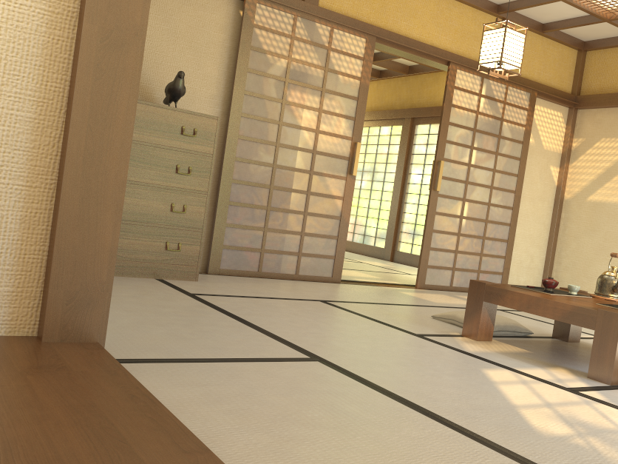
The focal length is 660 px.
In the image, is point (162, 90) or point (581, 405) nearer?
point (581, 405)

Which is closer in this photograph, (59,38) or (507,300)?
(59,38)

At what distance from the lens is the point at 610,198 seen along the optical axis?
23.5ft

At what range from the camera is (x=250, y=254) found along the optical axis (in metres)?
5.49

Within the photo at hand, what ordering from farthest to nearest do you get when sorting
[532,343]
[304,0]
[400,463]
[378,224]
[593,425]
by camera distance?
[378,224]
[304,0]
[532,343]
[593,425]
[400,463]

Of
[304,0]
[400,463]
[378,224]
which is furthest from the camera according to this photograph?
[378,224]

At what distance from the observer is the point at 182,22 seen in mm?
5078

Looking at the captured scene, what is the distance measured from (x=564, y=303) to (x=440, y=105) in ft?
21.5

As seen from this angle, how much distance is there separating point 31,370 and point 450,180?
5431 mm

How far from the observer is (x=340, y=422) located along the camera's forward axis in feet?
6.64

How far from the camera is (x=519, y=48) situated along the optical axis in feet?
15.4

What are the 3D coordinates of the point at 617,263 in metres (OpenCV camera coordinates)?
(3.32, 0.33, 7.02)

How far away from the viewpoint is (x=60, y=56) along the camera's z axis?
1.99 meters

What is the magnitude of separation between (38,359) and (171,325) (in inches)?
51.9

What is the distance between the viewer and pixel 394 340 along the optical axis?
3522 millimetres

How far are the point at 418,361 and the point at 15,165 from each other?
6.42ft

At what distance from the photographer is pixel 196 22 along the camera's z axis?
5.13 m

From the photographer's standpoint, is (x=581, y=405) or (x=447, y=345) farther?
(x=447, y=345)

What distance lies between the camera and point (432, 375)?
2.83 metres

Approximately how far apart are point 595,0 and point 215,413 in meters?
5.78

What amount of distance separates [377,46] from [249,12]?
1430 mm

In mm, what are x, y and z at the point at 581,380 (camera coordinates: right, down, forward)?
(1330, 722, 3186)

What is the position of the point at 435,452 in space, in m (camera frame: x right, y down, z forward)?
(0.36, 0.63, 1.88)
